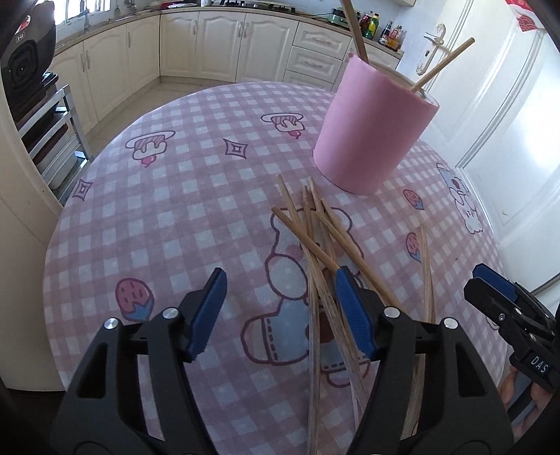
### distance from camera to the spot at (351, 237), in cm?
16.4

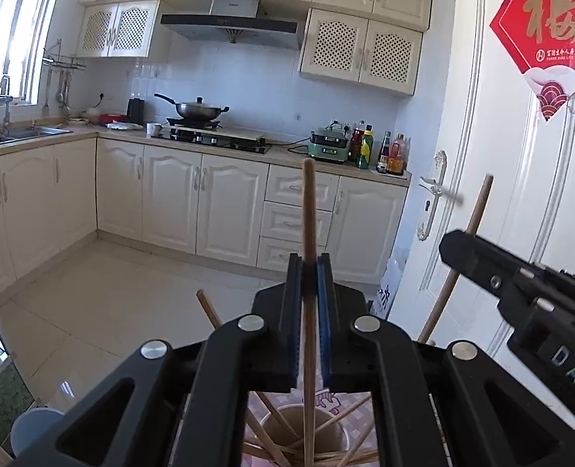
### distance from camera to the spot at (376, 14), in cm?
148.0

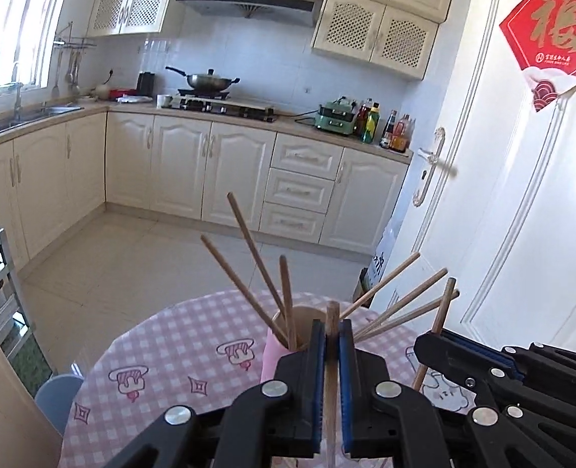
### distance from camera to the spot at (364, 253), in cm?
204.6

